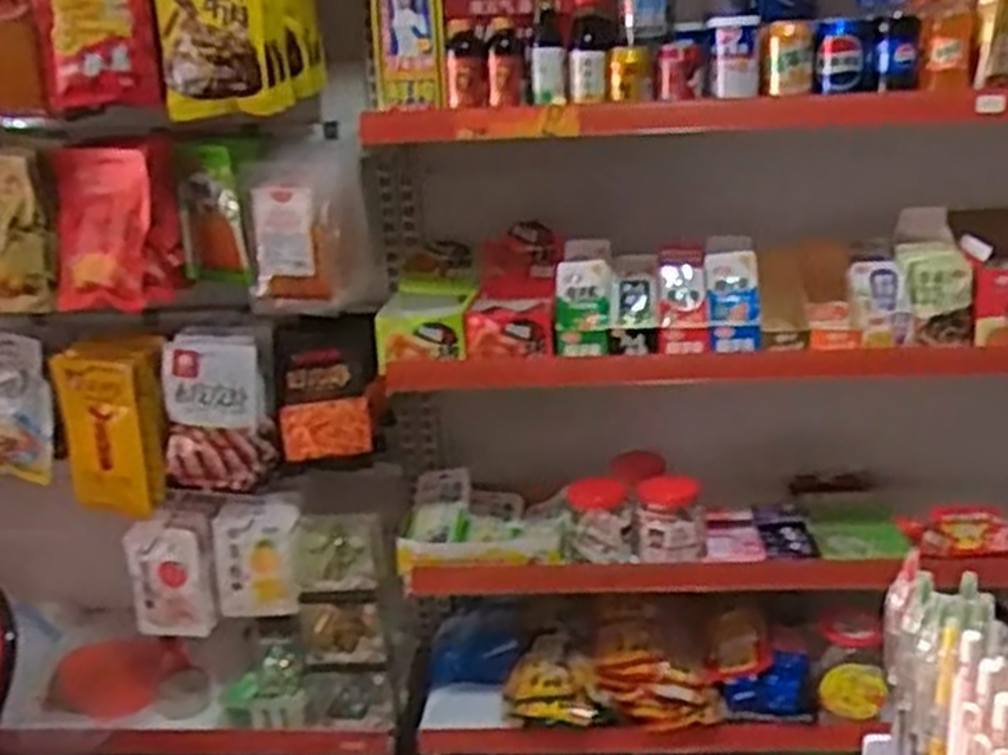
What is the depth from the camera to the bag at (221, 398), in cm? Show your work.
Opposite edges: (221, 325), (221, 491)
Physical span parallel to the image plane ≈ 24.8 cm
Span in pixels = 491 − 325 = 166 px
Focal length ≈ 1040 px
Depth = focal length × physical span / span in pixels = 1040 × 24.8 / 166 = 155.4 cm
